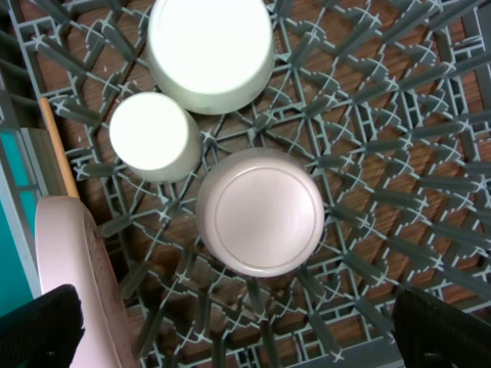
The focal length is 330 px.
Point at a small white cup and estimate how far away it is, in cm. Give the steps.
Pixel: (152, 128)
Endpoints: (127, 165), (183, 109)
Apparent size = sqrt((183 - 127)^2 + (165 - 109)^2) = 79 px
Actual size: about 5.7 cm
Depth = focal length * actual size / apparent size = 330 * 5.7 / 79 = 23.8 cm
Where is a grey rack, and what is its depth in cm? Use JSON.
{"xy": [394, 122], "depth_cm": 34.5}
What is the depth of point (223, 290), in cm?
35.5
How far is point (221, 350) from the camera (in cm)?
33.6
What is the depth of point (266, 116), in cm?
33.6
